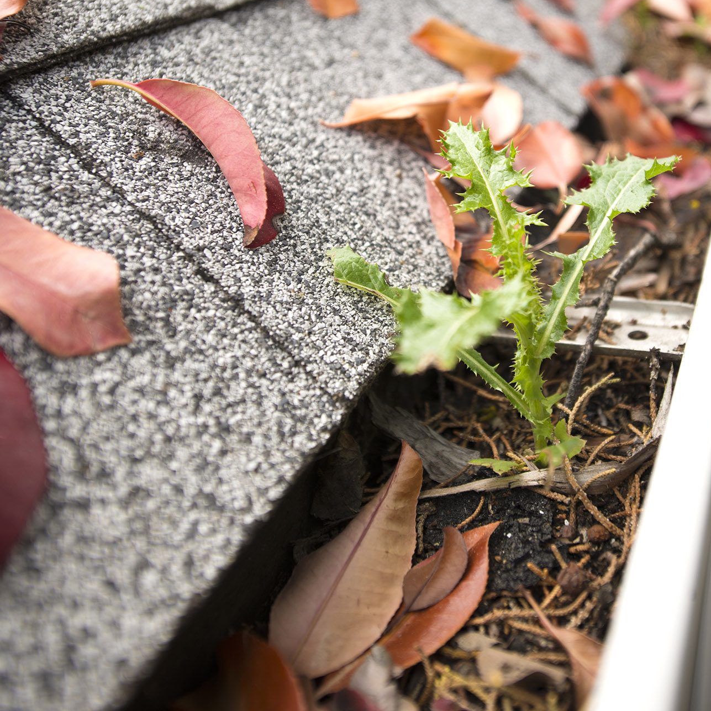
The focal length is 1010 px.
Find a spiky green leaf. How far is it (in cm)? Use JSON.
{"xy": [602, 214], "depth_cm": 30.6}
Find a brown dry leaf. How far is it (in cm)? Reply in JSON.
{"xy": [351, 580], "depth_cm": 26.9}
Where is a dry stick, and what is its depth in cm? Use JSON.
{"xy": [606, 305], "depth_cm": 31.9}
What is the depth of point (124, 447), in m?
0.24
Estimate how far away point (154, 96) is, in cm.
29.7
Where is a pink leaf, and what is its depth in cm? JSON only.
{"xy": [222, 148], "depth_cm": 29.4}
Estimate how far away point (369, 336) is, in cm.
28.4
